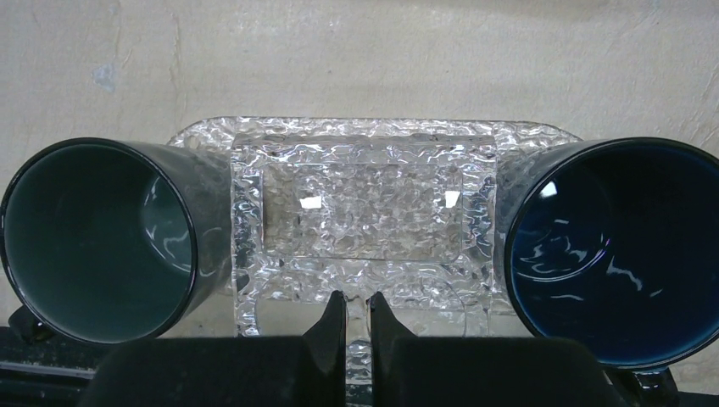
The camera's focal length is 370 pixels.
Comparing how far the spot at pixel <146, 119> and the spot at pixel <671, 180> are from the camera, the nearer is the spot at pixel <671, 180>.
Between the spot at pixel <323, 40> and the spot at pixel <439, 159>, the one more in the foreground is the spot at pixel <439, 159>.
Relative to the camera, the spot at pixel <91, 64> is deeper than the spot at pixel <254, 183> by 9cm.
